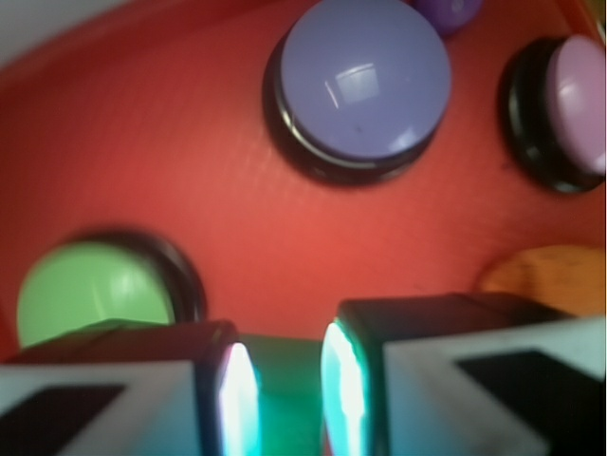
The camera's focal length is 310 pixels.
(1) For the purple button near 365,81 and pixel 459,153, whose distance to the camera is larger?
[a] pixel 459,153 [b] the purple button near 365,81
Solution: [a]
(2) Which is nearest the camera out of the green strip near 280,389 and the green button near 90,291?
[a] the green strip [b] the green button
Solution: [b]
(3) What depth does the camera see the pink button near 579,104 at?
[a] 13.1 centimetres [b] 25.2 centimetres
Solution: [a]
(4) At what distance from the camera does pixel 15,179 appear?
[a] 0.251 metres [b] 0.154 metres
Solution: [b]
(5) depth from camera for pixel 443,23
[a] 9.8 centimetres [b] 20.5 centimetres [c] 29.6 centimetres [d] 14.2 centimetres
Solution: [d]
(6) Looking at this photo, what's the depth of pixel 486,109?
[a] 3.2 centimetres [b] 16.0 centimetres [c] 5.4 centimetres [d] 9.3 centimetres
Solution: [b]
